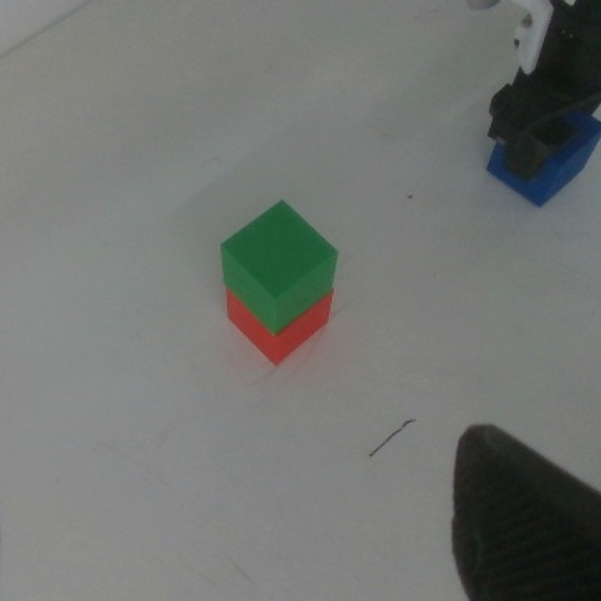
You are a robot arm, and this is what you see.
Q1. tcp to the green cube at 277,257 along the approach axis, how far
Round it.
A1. 0.31 metres from the fingertips.

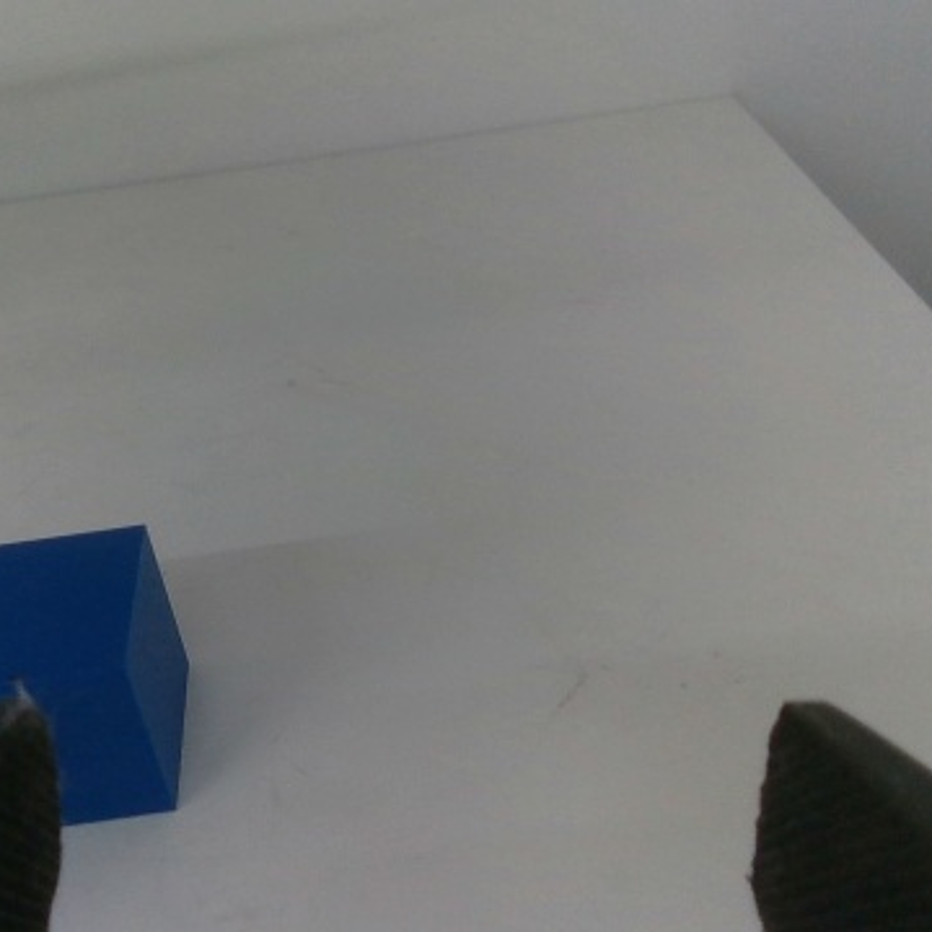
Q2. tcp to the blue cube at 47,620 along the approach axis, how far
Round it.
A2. 0.13 metres from the fingertips.

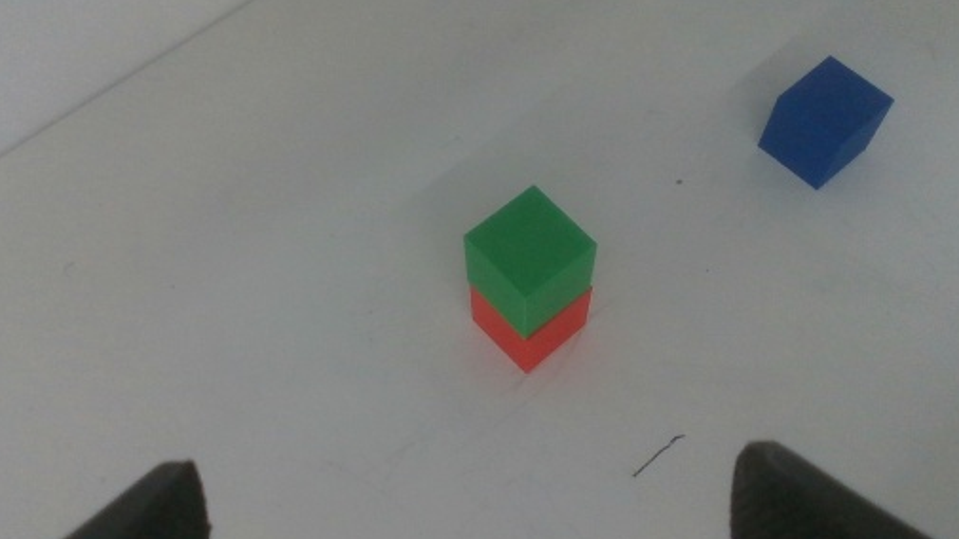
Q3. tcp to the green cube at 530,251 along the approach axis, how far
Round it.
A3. 0.31 metres from the fingertips.

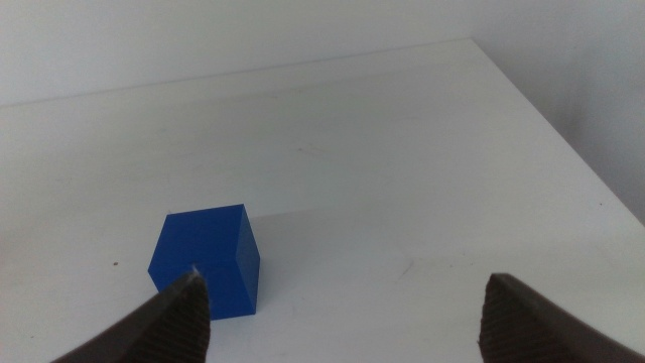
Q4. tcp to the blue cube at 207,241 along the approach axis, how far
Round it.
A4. 0.13 metres from the fingertips.

